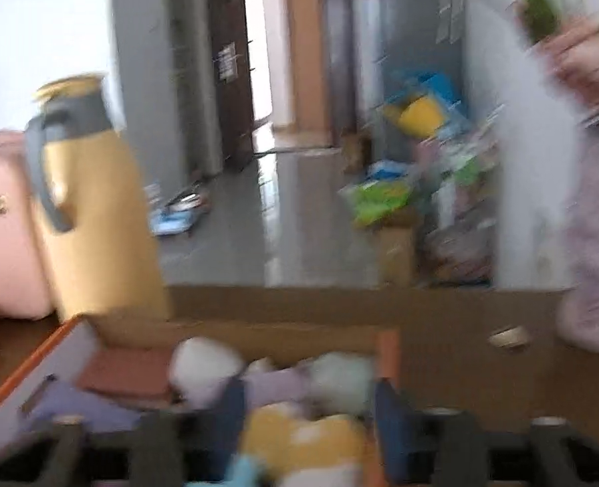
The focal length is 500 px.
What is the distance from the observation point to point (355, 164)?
13.425 feet

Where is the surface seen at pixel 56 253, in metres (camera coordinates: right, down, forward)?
(-0.274, 0.008, 0.515)

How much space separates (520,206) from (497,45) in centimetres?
77.9

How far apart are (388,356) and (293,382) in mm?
83

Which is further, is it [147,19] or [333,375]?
[147,19]

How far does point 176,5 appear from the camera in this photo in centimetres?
349.7

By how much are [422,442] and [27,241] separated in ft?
1.995

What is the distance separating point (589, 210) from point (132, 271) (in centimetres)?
49.9

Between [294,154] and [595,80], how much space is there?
15.533 feet

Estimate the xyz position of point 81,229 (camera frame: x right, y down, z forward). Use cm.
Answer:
(-23.4, -1.7, 49.9)

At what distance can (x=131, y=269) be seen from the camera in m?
0.541

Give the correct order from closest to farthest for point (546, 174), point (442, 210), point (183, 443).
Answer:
point (183, 443) → point (546, 174) → point (442, 210)

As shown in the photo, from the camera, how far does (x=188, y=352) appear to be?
45.3cm

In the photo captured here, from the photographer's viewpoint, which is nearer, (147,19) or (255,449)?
(255,449)

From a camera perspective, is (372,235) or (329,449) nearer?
(329,449)

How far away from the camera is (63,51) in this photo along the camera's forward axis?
260.4 cm

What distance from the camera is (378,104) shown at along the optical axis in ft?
9.855

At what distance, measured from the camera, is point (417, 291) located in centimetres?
64.7

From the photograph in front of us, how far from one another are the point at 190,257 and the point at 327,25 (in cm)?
279.4

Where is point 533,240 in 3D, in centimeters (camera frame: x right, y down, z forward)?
(75.2, -1.6, 148.4)

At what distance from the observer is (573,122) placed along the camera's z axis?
1117 mm

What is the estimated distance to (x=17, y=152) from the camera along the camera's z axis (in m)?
0.558

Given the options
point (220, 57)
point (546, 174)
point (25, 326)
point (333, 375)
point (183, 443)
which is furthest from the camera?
point (220, 57)
